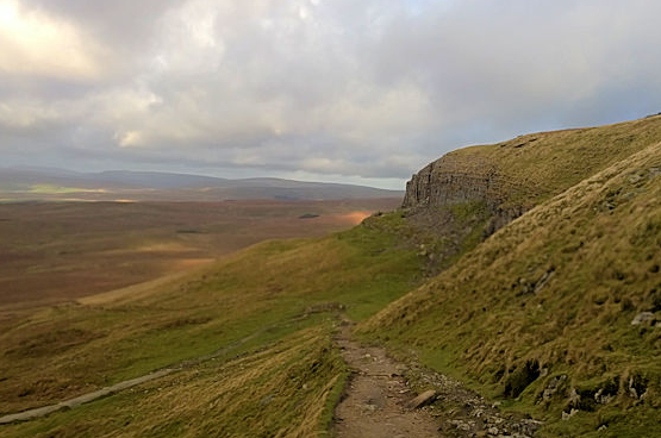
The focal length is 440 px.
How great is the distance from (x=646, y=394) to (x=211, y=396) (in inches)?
1185

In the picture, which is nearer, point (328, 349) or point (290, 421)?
point (290, 421)

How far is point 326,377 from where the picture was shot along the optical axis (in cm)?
2928

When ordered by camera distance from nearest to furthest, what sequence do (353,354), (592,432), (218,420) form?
(592,432), (218,420), (353,354)

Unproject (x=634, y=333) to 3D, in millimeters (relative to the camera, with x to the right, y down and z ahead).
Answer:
(12681, 4780, 18571)

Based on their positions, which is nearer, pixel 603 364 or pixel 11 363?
pixel 603 364

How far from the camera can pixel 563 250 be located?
30.6 m

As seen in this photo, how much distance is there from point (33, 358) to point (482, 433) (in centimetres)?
7678

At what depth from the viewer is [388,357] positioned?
33836mm

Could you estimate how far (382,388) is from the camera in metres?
26.3

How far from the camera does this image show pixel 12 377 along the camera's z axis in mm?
64584

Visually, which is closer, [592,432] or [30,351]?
[592,432]

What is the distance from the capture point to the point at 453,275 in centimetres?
4397

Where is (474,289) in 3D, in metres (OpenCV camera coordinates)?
(11.80, 5.77, 36.25)

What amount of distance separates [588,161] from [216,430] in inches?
2694

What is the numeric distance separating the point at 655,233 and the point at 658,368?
33.4ft

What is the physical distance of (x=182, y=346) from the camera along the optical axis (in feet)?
211

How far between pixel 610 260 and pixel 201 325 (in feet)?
205

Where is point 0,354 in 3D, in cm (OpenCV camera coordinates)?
(-5463, 2230, 7395)

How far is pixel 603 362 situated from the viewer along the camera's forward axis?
59.4ft

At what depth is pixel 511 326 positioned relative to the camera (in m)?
26.5

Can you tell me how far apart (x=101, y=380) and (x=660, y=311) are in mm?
60372

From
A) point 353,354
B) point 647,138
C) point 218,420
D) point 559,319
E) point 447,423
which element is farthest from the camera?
point 647,138
